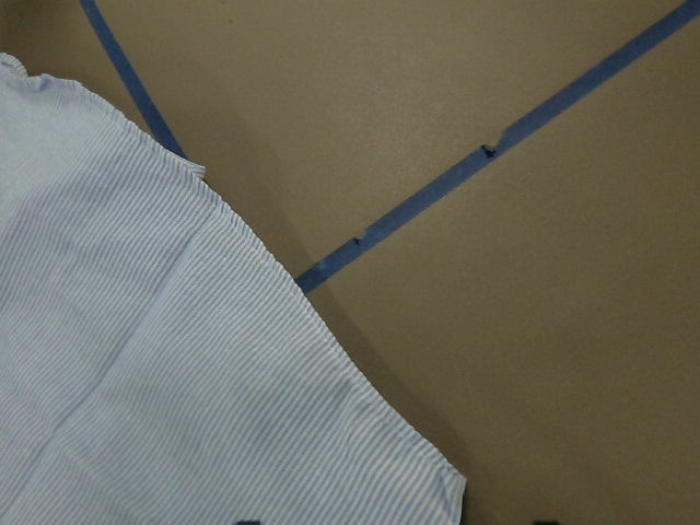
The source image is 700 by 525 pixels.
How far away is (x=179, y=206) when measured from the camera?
0.250m

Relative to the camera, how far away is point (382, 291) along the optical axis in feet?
0.718

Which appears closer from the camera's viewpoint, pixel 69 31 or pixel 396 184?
pixel 396 184

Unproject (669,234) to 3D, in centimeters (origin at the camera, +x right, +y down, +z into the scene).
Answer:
(12.4, -1.0, 19.6)

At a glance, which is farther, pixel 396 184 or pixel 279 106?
pixel 279 106

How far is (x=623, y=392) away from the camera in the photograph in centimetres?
18.1

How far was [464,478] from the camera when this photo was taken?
183 mm

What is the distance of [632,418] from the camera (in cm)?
17.8

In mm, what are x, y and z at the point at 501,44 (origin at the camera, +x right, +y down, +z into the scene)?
(75, -109, 253)

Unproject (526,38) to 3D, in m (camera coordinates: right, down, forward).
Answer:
(0.087, -0.110, 0.250)

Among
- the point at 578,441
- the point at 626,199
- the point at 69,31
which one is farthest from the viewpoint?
the point at 69,31

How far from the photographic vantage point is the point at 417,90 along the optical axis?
25.7 centimetres

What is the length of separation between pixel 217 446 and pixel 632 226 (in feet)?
0.622

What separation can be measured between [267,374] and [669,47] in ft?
0.755

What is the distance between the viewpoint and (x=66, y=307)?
0.252m

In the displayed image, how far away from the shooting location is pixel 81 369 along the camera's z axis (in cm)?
24.2

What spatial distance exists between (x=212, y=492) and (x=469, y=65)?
229 mm

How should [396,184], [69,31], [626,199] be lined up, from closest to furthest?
[626,199], [396,184], [69,31]

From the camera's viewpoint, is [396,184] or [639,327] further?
[396,184]

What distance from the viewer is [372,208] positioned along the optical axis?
235 millimetres

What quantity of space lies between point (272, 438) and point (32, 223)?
17.3 cm

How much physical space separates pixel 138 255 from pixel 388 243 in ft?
0.402

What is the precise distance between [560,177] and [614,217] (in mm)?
28
